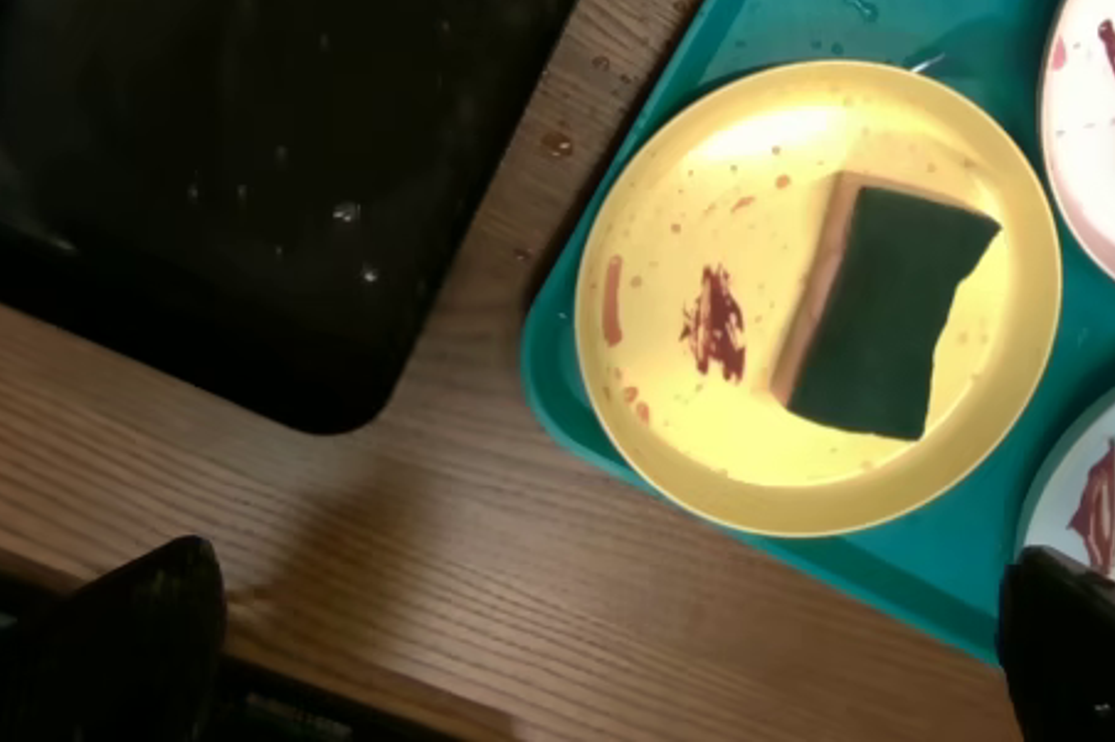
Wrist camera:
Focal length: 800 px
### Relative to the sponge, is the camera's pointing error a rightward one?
No

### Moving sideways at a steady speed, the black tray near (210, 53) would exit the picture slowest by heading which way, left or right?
Right

